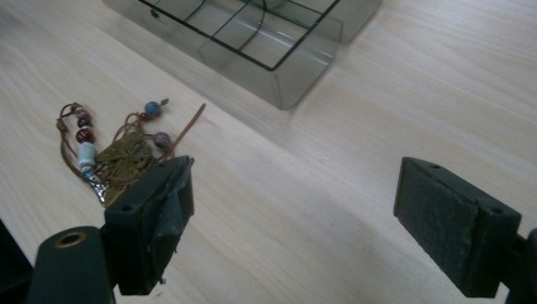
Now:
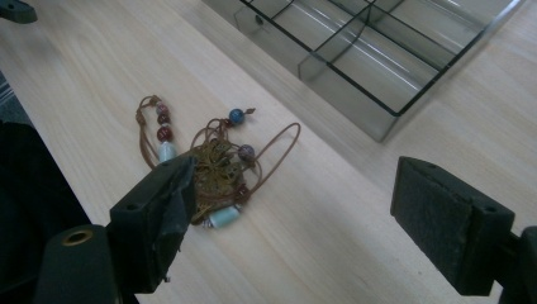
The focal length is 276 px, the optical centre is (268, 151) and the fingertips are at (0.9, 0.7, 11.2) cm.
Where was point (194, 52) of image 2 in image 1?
[115, 60]
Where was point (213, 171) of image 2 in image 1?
[127, 159]
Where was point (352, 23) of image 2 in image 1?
[247, 9]
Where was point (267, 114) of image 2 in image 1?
[184, 104]
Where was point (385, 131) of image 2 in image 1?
[276, 92]
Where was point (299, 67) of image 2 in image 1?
[200, 52]
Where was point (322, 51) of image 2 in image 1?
[221, 36]
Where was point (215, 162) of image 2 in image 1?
[130, 151]
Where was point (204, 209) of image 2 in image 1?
[117, 194]
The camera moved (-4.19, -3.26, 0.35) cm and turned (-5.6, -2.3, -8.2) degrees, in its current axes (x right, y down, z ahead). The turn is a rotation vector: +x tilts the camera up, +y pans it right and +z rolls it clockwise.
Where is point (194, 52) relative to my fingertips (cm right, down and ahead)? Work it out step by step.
Match in image 1: (115, 60)
Lens distortion: small
Corrected for the turn = (115, 60) rotated by (5.6, 2.3, 8.2) degrees = (140, 10)
Disparity in x = 140 - 194 = -54 px
Pixels from centre = 140 - 268 = -128 px
Depth = (focal length * move right - pixels from centre * move ahead) / disparity = (276 * (-4.19) - (-128) * 0.35) / (-54) = (-1156.44 - (-44.8)) / (-54) = -1111.64 / (-54) = 20.6 cm
Right of the camera = (x - centre x) * depth / focal length = (194 - 268) * 20.6 / 276 = -5.5 cm
Down from the camera = (y - centre y) * depth / focal length = (52 - 151) * 20.6 / 276 = -7.4 cm
Offset = (right, down, depth) - fingertips = (-5.5, -7.4, 20.6) - (0.9, 0.7, 11.2) = (-6.4, -8.1, 9.4) cm
Between the fingers? no
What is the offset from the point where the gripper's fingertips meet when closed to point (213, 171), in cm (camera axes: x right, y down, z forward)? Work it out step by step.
Match in image 1: (127, 159)
Lens distortion: small
Corrected for the turn = (127, 159) rotated by (5.6, 2.3, 8.2) degrees = (142, 113)
Disparity in x = 142 - 213 = -71 px
Pixels from centre = 142 - 268 = -126 px
Depth = (focal length * move right - pixels from centre * move ahead) / disparity = (276 * (-4.19) - (-126) * 0.35) / (-71) = (-1156.44 - (-44.1)) / (-71) = -1112.34 / (-71) = 15.7 cm
Right of the camera = (x - centre x) * depth / focal length = (213 - 268) * 15.7 / 276 = -3.1 cm
Down from the camera = (y - centre y) * depth / focal length = (171 - 151) * 15.7 / 276 = 1.1 cm
Offset = (right, down, depth) - fingertips = (-3.1, 1.1, 15.7) - (0.9, 0.7, 11.2) = (-4.0, 0.4, 4.5) cm
Between the fingers? no
